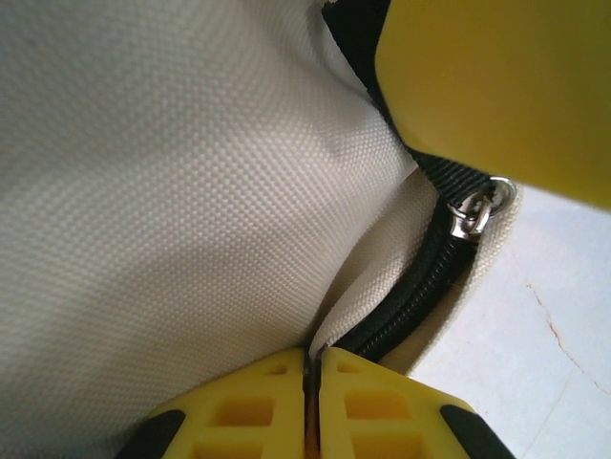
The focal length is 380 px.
The surface at (290, 277) is how far from the camera? No need to be exact. Answer in a sentence.
From the look of it, the surface at (290, 277) is 8 cm from the camera.
How far are the surface at (583, 392) and the surface at (524, 366) from each other? No need to be exact. Answer in a sentence.
The estimated distance from the surface at (524, 366) to the surface at (583, 392) is 5 cm.
Compare the surface at (462, 203) with the surface at (524, 366): which one is closer to the camera? Answer in a sentence.
The nearer to the camera, of the surface at (462, 203) and the surface at (524, 366), is the surface at (462, 203).
Depth estimate for the surface at (325, 320), please. No need to be exact. Answer in a sentence.
In this image, the depth of the surface at (325, 320) is roughly 9 cm.
Not the pixel distance, the real one: how far is the surface at (325, 320) from the surface at (131, 355)? No need to be exact. Answer in a sentence.
The Euclidean distance from the surface at (325, 320) to the surface at (131, 355) measures 4 cm.
